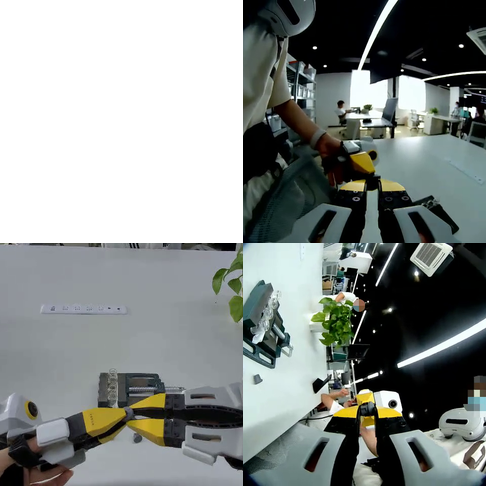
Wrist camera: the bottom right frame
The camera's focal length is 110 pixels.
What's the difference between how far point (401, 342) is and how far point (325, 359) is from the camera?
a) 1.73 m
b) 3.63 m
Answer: a
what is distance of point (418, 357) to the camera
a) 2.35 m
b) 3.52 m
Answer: a
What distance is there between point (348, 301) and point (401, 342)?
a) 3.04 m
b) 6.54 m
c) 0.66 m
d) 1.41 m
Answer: a
